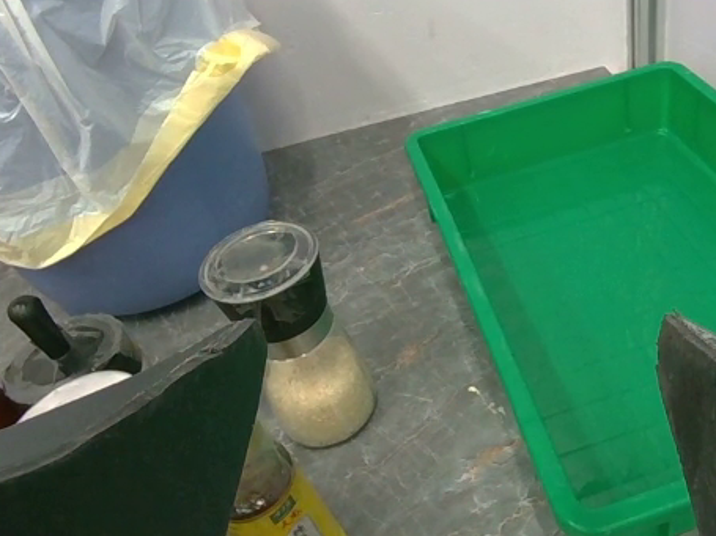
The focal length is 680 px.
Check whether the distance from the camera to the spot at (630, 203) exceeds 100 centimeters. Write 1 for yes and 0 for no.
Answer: 0
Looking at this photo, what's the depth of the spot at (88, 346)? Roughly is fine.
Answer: 38 centimeters.
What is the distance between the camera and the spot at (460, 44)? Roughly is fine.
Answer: 68 centimeters.
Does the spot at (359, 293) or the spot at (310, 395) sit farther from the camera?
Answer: The spot at (359, 293).
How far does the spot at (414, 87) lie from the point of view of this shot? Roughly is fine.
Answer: 71 centimeters.
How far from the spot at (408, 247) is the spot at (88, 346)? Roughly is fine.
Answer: 25 centimeters.
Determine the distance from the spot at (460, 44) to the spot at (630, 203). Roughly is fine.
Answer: 27 centimeters.
